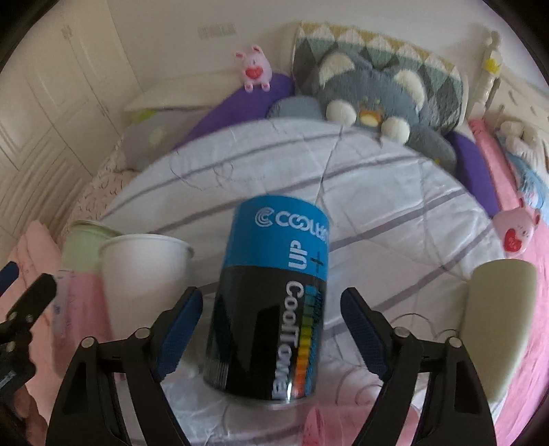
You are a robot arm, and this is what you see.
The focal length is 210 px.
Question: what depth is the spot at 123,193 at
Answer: 216 millimeters

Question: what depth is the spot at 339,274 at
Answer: 151 millimeters

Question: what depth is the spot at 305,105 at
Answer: 565 millimeters

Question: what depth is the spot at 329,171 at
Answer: 195 millimeters

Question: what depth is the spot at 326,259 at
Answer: 115 millimeters

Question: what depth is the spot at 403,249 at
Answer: 153 millimeters

